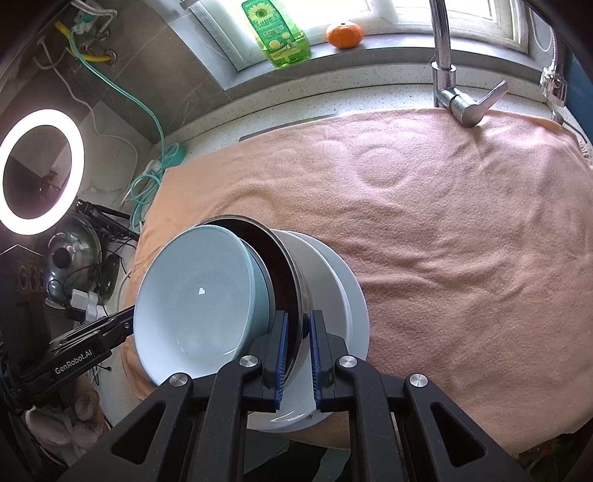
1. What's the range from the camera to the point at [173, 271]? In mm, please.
153 mm
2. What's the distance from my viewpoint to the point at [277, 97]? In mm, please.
422 mm
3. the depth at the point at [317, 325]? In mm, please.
103 mm
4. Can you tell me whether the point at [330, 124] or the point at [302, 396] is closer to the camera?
the point at [302, 396]
